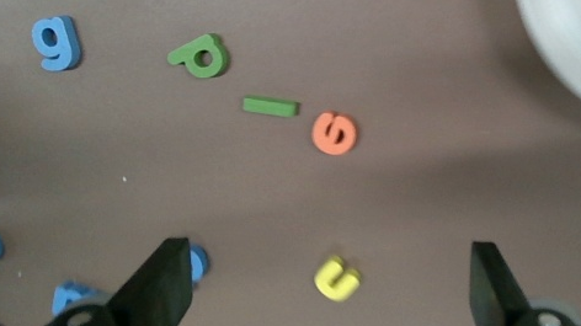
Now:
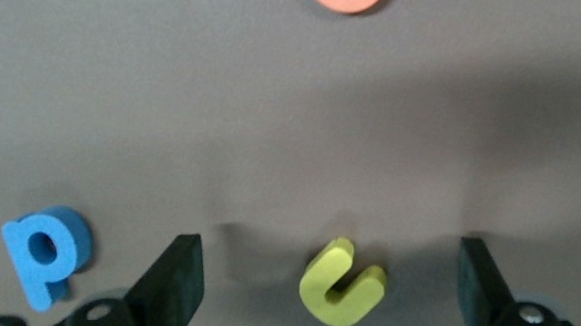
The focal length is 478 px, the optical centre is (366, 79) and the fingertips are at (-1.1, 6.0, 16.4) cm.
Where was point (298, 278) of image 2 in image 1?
[314, 275]
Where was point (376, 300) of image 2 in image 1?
[355, 287]
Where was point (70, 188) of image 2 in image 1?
[197, 235]
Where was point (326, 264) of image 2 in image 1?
[327, 269]
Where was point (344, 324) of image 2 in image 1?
[340, 299]
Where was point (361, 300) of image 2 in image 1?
[347, 286]
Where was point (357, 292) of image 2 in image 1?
[344, 282]
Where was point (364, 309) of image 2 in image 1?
[350, 291]
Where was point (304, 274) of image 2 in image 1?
[316, 273]
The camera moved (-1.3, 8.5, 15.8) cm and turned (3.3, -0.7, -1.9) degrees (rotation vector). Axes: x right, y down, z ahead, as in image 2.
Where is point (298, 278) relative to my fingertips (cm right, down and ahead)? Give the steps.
Match in image 1: (314, 275)
Lens distortion: small
Corrected for the turn = (314, 275) rotated by (-3.3, 0.7, 1.9) degrees = (312, 306)
Shift in y = 306 - 278 = 28 px
Pixels from centre = 306 - 79 = 227 px
Depth = (focal length · move down - pixels from centre · move ahead) / shift = (478 · 8.5 - 227 · 15.8) / 28 = (4063 - 3586.6) / 28 = 476.4 / 28 = 17.0 cm
Right of the camera = (x - centre x) · depth / focal length = (298 - 366) · 17.0 / 478 = -2.4 cm
Down from the camera = (y - centre y) · depth / focal length = (278 - 79) · 17.0 / 478 = 7.1 cm
From the fingertips = (right, down, depth) - fingertips = (-2.4, 7.1, 17.0) - (-1.1, 6.0, 16.4) = (-1.3, 1.1, 0.6) cm
Between the fingers? maybe
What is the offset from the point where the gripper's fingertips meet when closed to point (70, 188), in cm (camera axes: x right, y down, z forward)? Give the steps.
Match in image 1: (197, 235)
Lens distortion: small
Corrected for the turn = (197, 235) rotated by (-3.3, 0.7, 1.9) degrees = (195, 260)
Shift in x = 195 - 70 = 125 px
Pixels from centre = 195 - 366 = -171 px
Depth = (focal length · move right - pixels from centre · move ahead) / shift = (478 · (-1.3) - (-171) · 15.8) / 125 = (-621.4 - (-2701.8)) / 125 = 2080.4 / 125 = 16.6 cm
Right of the camera = (x - centre x) · depth / focal length = (70 - 366) · 16.6 / 478 = -10.3 cm
Down from the camera = (y - centre y) · depth / focal length = (188 - 79) · 16.6 / 478 = 3.8 cm
From the fingertips = (right, down, depth) - fingertips = (-10.3, 3.8, 16.6) - (-1.1, 6.0, 16.4) = (-9.2, -2.2, 0.2) cm
Between the fingers? no
